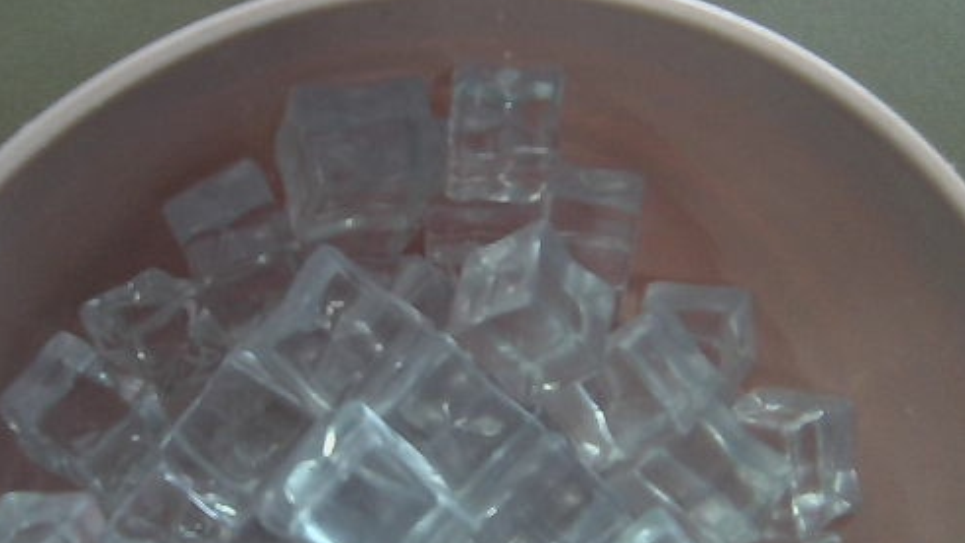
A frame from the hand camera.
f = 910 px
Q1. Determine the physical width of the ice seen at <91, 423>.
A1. About 3.0 cm

